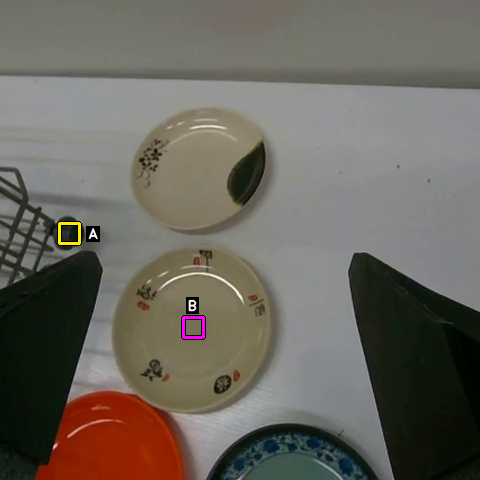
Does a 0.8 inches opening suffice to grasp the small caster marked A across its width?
No.
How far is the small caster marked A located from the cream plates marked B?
About 6 inches.
